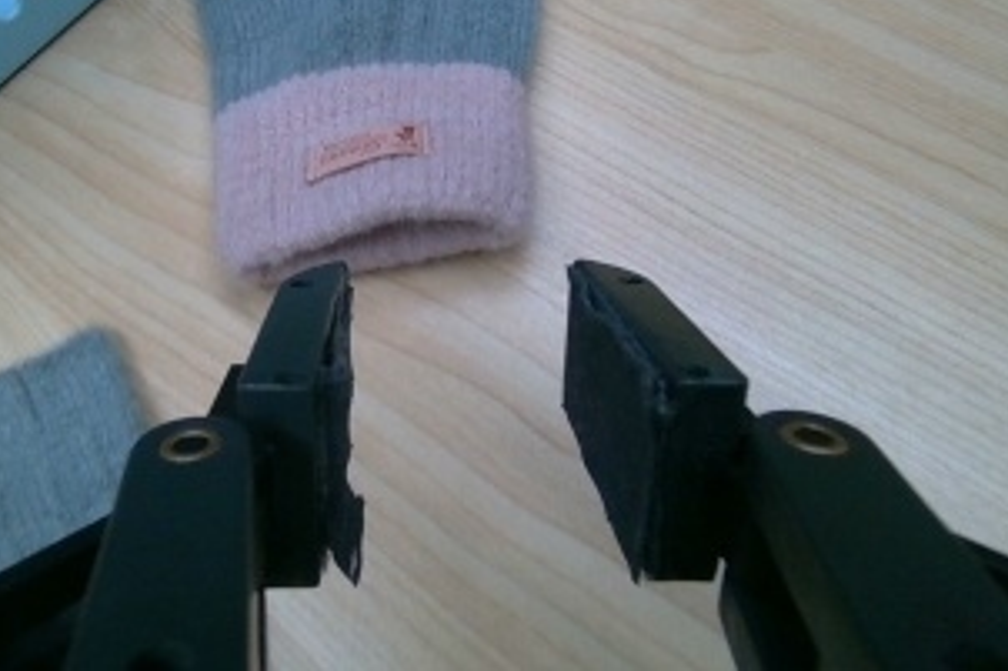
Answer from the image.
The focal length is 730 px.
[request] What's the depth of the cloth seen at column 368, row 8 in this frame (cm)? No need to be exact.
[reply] 21 centimetres
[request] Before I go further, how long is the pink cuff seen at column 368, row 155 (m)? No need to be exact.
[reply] 0.08 metres
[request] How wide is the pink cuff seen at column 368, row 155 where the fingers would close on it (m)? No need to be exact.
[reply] 0.05 metres
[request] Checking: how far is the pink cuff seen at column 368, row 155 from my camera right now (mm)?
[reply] 180 millimetres
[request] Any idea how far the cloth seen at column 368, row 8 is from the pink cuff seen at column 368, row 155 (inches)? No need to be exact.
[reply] 2 inches
